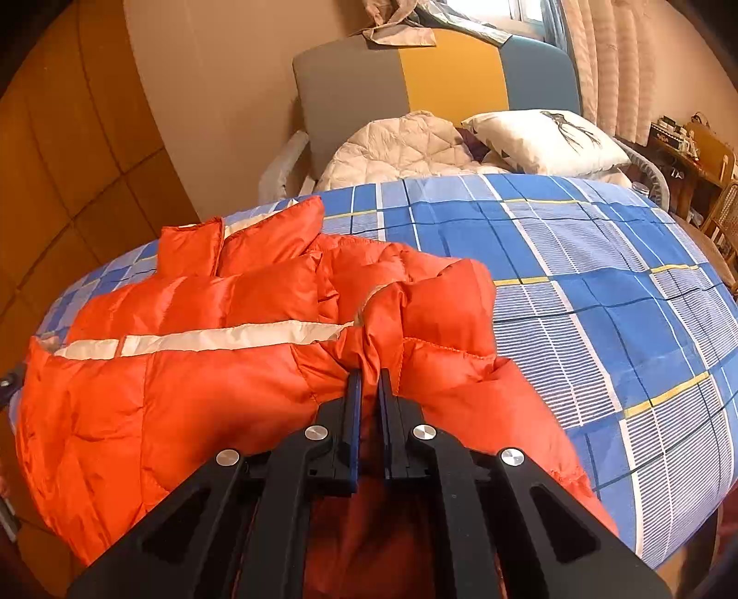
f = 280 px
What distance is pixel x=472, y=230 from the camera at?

12.5 inches

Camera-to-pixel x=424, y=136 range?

29.2 inches

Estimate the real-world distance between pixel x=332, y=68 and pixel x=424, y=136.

17.5 inches

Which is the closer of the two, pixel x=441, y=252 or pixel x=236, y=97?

Pixel x=441, y=252

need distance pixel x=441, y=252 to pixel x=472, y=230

2.4 inches

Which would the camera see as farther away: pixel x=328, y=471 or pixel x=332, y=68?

Pixel x=332, y=68

